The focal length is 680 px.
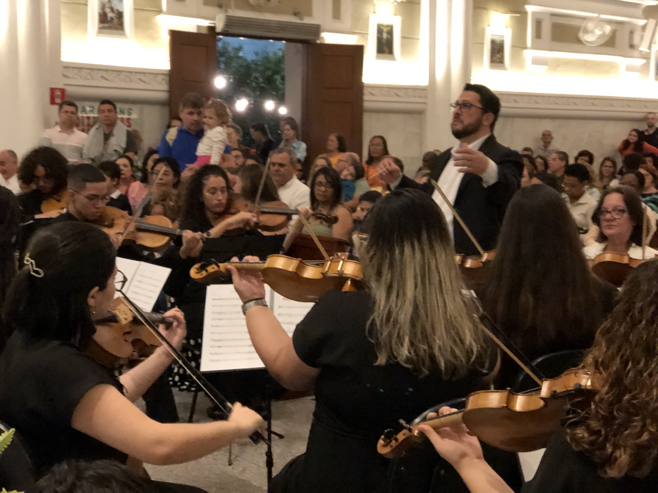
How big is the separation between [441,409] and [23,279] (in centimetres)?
95

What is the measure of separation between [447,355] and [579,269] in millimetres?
701

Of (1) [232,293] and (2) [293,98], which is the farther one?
(2) [293,98]

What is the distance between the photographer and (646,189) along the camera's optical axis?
6.29m

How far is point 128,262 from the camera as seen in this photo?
9.04 ft

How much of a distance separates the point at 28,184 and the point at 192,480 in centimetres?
185

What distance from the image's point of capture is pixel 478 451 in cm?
131

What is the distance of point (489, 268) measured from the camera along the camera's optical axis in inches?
103

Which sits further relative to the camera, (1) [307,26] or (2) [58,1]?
(1) [307,26]

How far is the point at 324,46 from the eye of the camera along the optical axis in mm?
8969

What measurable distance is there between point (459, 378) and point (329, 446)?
0.36 meters

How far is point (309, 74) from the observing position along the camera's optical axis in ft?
29.9

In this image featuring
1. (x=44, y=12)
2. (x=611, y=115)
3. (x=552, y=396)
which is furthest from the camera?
(x=611, y=115)

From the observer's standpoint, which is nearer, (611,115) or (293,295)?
(293,295)

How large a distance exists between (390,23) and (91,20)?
13.1 feet

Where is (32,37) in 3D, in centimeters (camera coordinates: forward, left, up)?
(678, 296, 209)

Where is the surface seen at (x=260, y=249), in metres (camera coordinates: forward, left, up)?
(3.49, 0.35, -0.02)

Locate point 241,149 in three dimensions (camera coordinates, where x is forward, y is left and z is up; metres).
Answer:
(6.80, 0.87, 0.97)

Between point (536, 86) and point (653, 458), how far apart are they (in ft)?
34.5

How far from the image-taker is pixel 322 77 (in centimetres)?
902

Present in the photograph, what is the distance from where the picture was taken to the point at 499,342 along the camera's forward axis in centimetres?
170

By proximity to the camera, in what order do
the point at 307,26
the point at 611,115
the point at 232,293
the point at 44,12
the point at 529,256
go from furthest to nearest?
1. the point at 611,115
2. the point at 307,26
3. the point at 44,12
4. the point at 232,293
5. the point at 529,256

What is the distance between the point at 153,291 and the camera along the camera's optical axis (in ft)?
8.70
